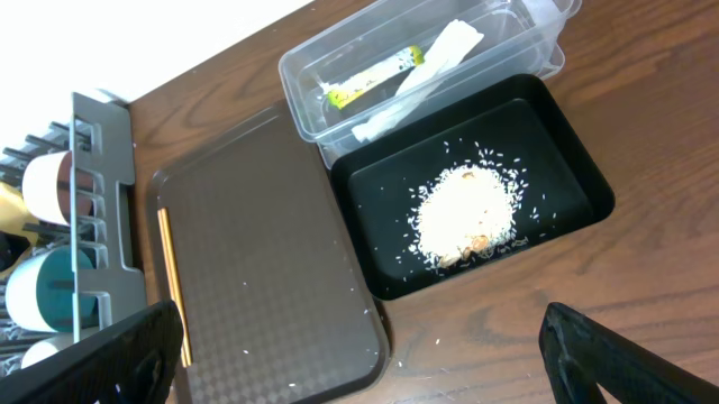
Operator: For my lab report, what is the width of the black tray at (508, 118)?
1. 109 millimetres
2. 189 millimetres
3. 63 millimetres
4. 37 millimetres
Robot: 2.
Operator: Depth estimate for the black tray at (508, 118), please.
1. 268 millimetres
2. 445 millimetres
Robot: 2.
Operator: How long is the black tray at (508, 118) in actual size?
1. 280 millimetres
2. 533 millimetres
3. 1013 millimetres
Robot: 1.
